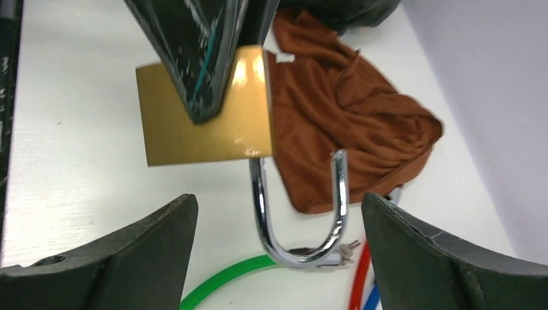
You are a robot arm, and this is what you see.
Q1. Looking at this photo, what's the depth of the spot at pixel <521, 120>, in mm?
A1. 573 millimetres, roughly.

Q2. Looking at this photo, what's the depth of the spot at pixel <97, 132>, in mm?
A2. 318 millimetres, roughly.

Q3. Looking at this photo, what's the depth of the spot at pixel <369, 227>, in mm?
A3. 127 millimetres, roughly.

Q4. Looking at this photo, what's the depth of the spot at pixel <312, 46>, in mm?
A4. 519 millimetres, roughly.

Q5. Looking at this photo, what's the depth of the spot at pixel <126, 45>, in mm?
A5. 376 millimetres, roughly.

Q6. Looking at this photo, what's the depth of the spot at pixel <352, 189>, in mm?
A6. 419 millimetres, roughly.

